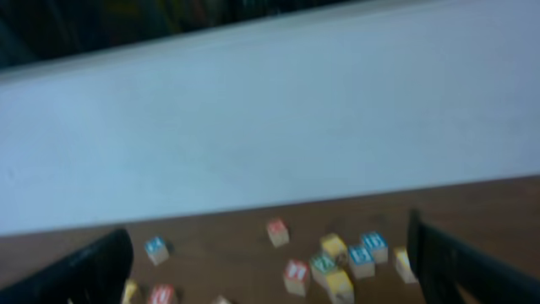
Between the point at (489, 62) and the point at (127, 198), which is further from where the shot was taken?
point at (127, 198)
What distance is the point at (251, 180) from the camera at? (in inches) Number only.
23.8
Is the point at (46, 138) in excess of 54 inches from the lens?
No
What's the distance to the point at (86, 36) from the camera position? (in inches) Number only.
22.7
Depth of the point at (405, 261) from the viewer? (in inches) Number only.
15.8
